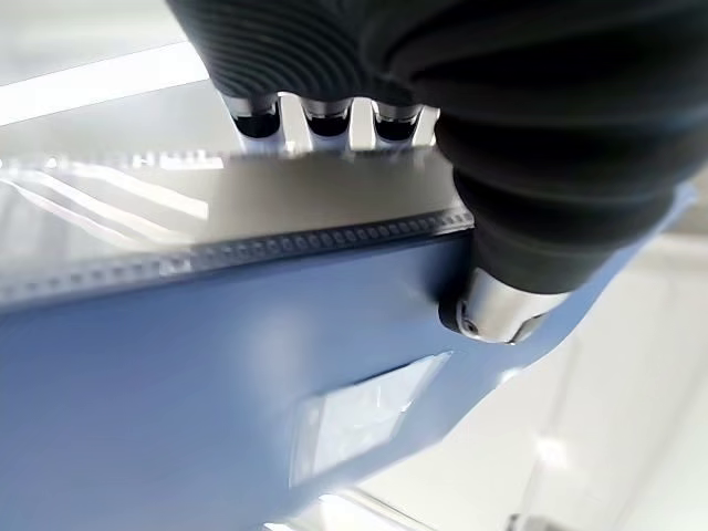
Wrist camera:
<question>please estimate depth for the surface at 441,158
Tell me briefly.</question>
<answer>From the viewpoint of this photo, the surface at 441,158 is 12.0 cm away.</answer>
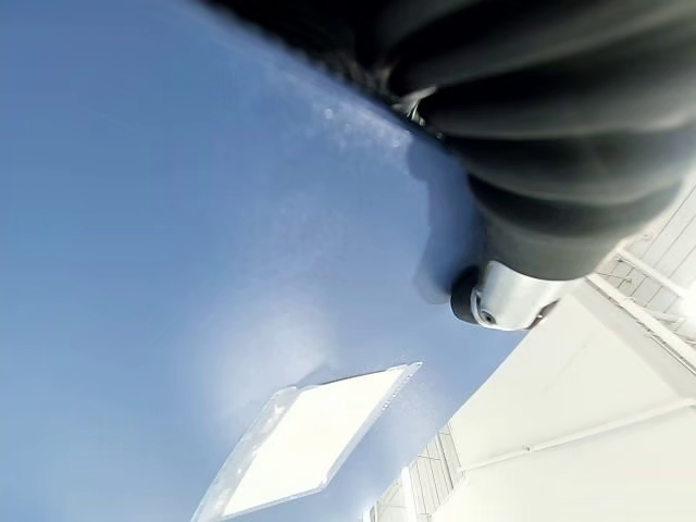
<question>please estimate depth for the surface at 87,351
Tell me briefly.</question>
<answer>From the viewpoint of this photo, the surface at 87,351 is 7.3 cm away.</answer>
